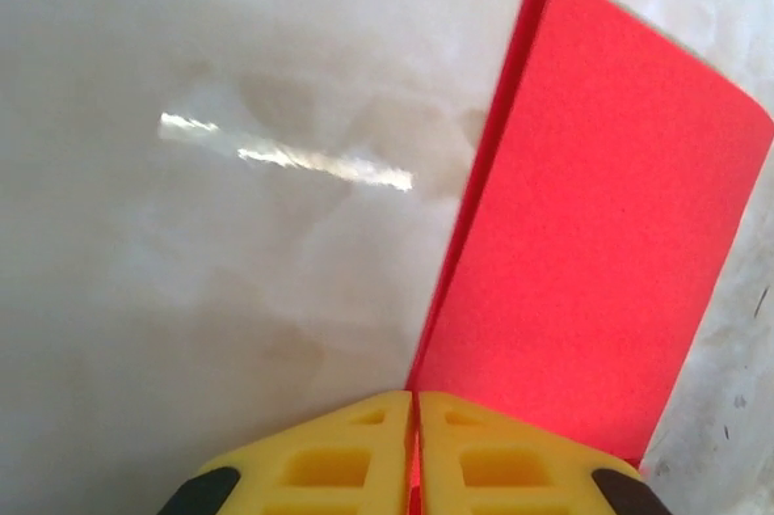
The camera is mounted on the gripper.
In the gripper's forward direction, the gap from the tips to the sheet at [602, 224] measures 3.4 cm.
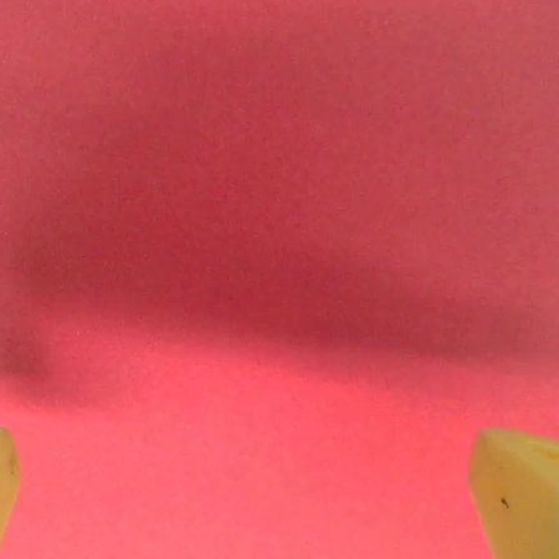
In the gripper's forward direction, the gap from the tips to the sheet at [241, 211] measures 2.9 cm.
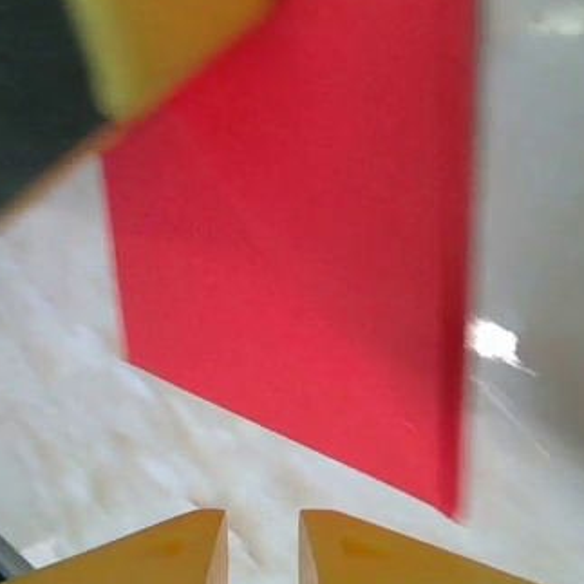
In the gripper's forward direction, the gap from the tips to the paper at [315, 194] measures 4.4 cm.
